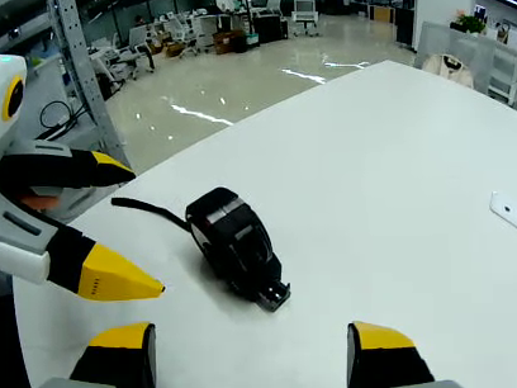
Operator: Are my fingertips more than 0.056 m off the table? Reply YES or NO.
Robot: YES
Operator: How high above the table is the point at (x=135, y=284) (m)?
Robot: about 0.111 m
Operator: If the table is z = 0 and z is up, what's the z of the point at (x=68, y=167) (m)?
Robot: about 0.144 m
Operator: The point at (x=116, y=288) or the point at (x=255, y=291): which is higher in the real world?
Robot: the point at (x=116, y=288)
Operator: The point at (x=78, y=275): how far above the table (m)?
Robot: about 0.130 m
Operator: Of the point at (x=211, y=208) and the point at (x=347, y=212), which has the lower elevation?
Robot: the point at (x=347, y=212)
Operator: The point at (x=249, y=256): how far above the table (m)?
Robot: about 0.055 m
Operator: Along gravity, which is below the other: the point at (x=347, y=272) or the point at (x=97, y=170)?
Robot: the point at (x=347, y=272)
